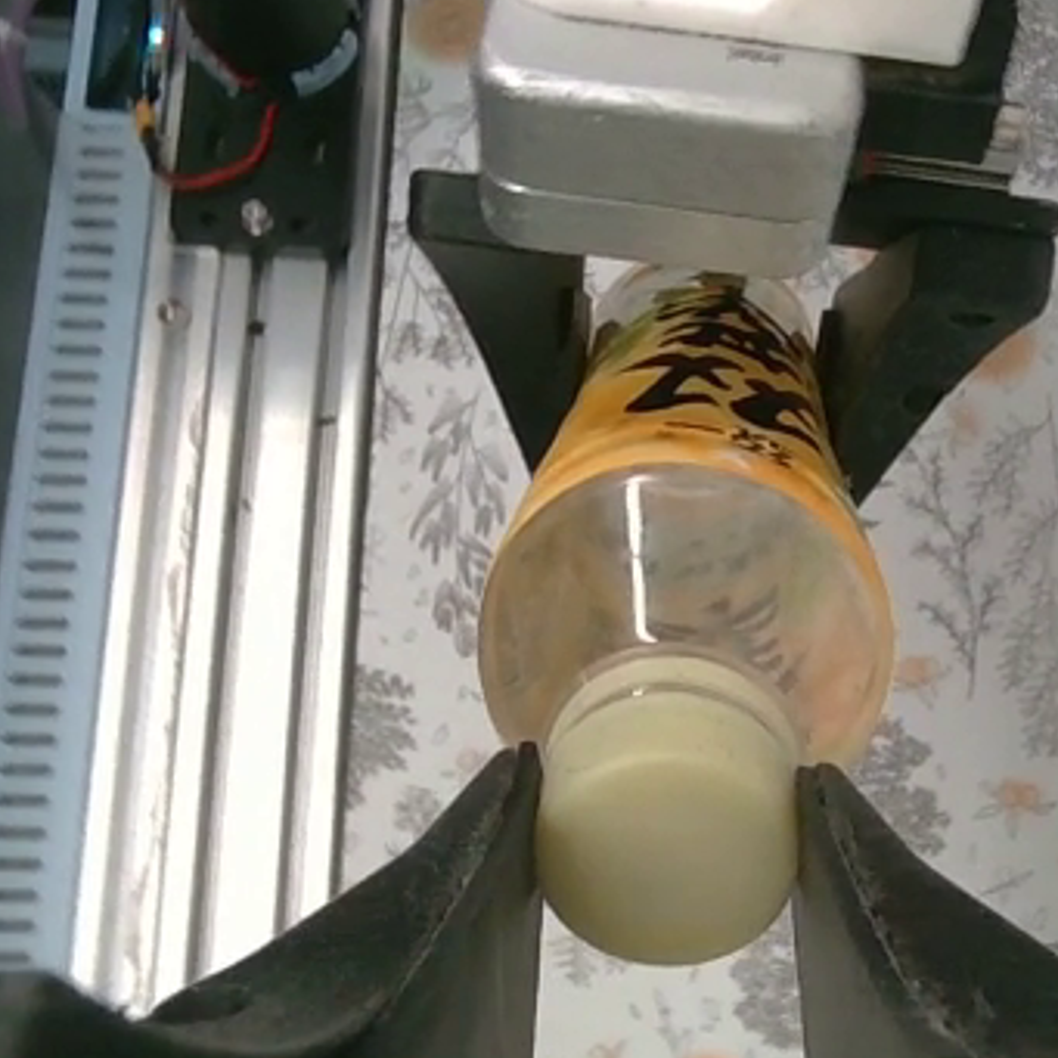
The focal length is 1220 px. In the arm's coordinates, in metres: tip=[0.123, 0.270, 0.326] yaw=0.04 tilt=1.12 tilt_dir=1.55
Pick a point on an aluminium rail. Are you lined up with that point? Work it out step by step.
Aluminium rail: at (159, 507)
Going straight down, the gripper lands at: (674, 785)
Offset right in the image ≈ -0.164 m
Offset up in the image ≈ 0.141 m
Image right, in the arm's axes = (cos(yaw), sin(yaw)) = (cos(0.04), sin(0.04)) = (0.999, 0.040)
Image up, in the arm's axes = (-sin(yaw), cos(yaw)) = (-0.040, 0.999)
Move = offset right · image right + offset up · image up = -0.164 · (0.999, 0.040) + 0.141 · (-0.040, 0.999) = (-0.169, 0.134) m
Goal = tip + move = (0.123, 0.270) + (-0.169, 0.134) = (-0.046, 0.404) m
Distance to move = √((-0.169)² + 0.134²) = 0.216 m
Lined up (within 0.02 m)? 0.216 ≥ 0.02, so no
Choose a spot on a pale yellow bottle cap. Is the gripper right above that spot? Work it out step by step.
Pale yellow bottle cap: at (668, 823)
Going straight down, the gripper lands at: (674, 785)
Offset right in the image ≈ -0.002 m
Offset up in the image ≈ -0.007 m
Image right, in the arm's axes = (cos(yaw), sin(yaw)) = (cos(0.04), sin(0.04)) = (0.999, 0.040)
Image up, in the arm's axes = (-sin(yaw), cos(yaw)) = (-0.040, 0.999)
Move = offset right · image right + offset up · image up = -0.002 · (0.999, 0.040) + (-0.007) · (-0.040, 0.999) = (-0.002, -0.007) m
Goal = tip + move = (0.123, 0.270) + (-0.002, -0.007) = (0.121, 0.263) m
Distance to move = √((-0.002)² + (-0.007)²) = 0.007 m
Lined up (within 0.02 m)? 0.007 < 0.02, so yes
